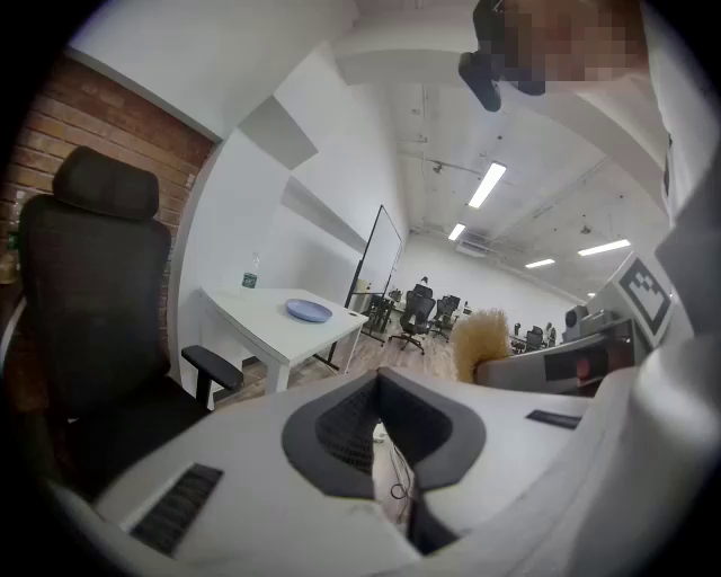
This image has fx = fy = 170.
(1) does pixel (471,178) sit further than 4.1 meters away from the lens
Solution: Nope.
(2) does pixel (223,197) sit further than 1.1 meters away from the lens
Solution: Nope.
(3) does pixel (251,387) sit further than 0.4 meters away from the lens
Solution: Yep.
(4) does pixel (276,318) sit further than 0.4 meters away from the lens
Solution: Yep.
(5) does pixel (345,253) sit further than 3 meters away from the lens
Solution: Nope.
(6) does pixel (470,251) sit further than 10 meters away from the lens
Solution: Nope.
